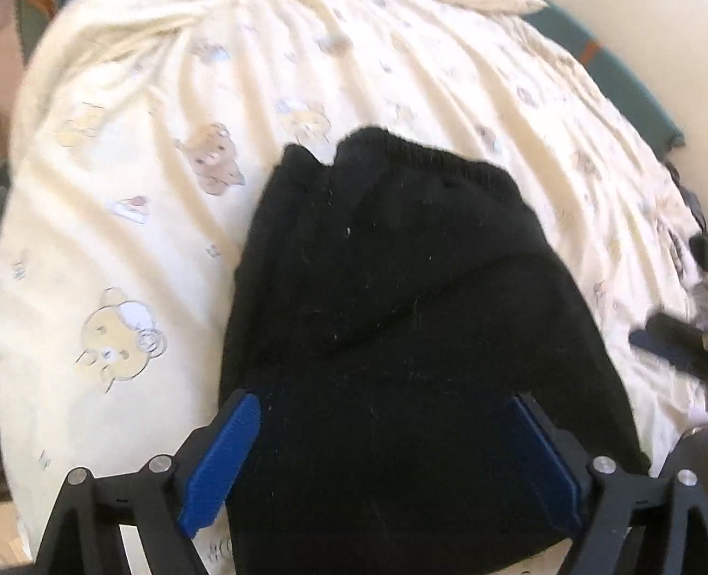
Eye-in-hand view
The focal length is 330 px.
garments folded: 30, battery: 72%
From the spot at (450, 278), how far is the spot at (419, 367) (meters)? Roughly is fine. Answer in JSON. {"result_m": 0.06}
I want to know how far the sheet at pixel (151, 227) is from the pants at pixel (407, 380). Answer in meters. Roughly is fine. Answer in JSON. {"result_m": 0.18}
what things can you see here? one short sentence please there's a black garment with a gathered edge, a cream printed sheet under it, and gripper fingers with blue pads.
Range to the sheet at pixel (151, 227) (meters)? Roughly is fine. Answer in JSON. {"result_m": 0.19}
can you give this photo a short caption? black garment laid out on a bed
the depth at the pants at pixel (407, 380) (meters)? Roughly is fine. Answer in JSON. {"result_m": 0.16}
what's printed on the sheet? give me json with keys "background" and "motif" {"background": "cream", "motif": "cartoon bears"}
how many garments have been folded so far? 30 garments
